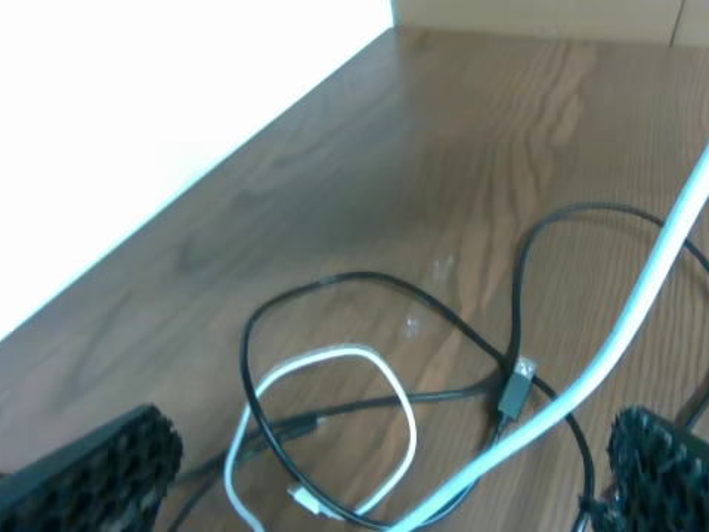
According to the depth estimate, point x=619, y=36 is 616 mm from the camera.
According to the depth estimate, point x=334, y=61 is 699 mm from the camera.
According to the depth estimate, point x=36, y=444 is 336 mm from the camera.
